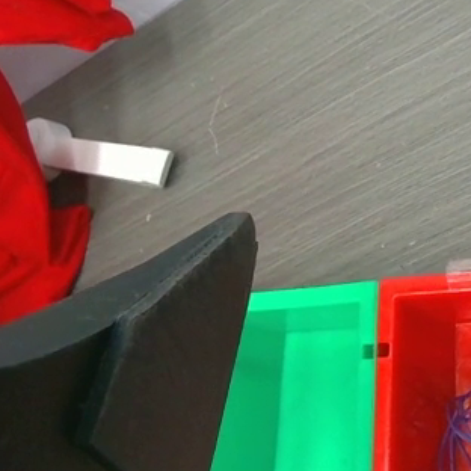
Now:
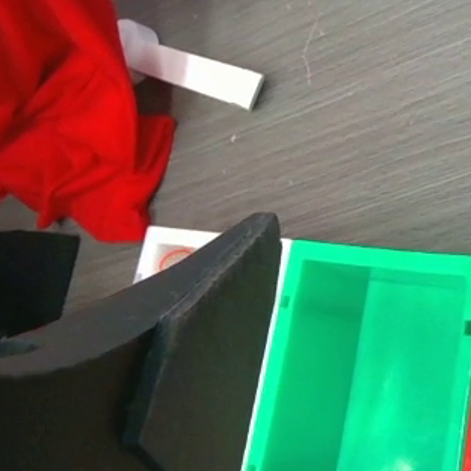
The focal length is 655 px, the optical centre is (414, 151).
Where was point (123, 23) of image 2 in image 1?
[33, 122]
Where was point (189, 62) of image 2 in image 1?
[101, 150]
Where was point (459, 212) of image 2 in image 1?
[366, 252]
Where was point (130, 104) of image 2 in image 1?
[42, 199]
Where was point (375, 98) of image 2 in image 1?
[279, 158]
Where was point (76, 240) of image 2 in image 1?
out of view
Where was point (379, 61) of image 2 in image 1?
[280, 122]
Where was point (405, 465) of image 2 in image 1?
out of view
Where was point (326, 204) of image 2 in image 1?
hidden
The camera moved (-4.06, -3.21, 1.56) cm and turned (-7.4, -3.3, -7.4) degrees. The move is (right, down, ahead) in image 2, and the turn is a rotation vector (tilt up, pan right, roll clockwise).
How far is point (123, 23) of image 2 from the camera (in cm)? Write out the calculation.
Match in image 1: (33, 122)
Lens distortion: small
Corrected for the turn = (33, 122) rotated by (7.4, 3.3, 7.4) degrees = (87, -7)
Parallax in x = 87 - 123 = -36 px
Pixels from centre = 87 - 414 = -327 px
Depth = (focal length * move right - pixels from centre * move ahead) / parallax = (655 * (-4.06) - (-327) * 1.56) / (-36) = (-2659.3 - (-510.12)) / (-36) = -2149.18 / (-36) = 59.7 cm
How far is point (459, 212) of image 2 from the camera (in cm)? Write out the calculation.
Match in image 1: (366, 252)
Lens distortion: small
Corrected for the turn = (366, 252) rotated by (7.4, 3.3, 7.4) degrees = (397, 162)
Parallax in x = 397 - 459 = -62 px
Pixels from centre = 397 - 414 = -17 px
Depth = (focal length * move right - pixels from centre * move ahead) / parallax = (655 * (-4.06) - (-17) * 1.56) / (-62) = (-2659.3 - (-26.52)) / (-62) = -2632.78 / (-62) = 42.5 cm
